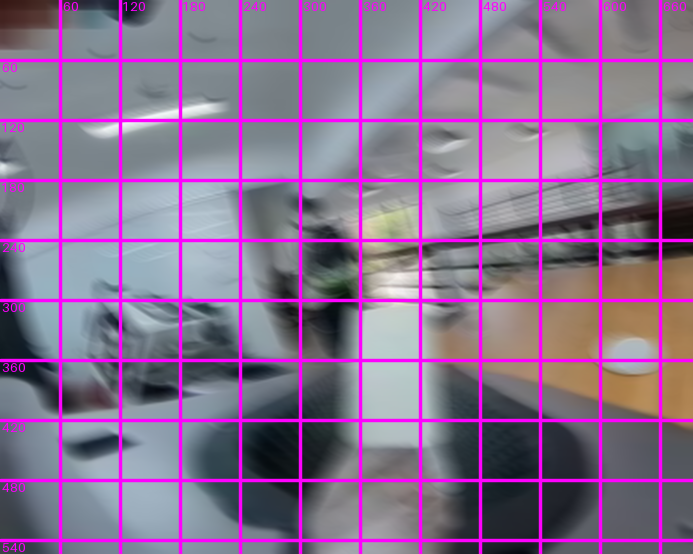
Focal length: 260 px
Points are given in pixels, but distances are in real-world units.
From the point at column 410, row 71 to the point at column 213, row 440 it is 2.05m.
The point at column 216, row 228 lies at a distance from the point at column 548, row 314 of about 3.37m.
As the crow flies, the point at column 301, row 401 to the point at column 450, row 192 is 8.17m.
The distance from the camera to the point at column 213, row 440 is 0.06m.
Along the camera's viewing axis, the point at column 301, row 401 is 0.09m out.
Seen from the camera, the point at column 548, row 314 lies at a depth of 0.77m.
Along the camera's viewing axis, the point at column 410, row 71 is 1.43m out.
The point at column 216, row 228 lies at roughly 3.11m from the camera.
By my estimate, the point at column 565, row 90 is 3.28m from the camera.
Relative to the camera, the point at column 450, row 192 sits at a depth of 7.17m.
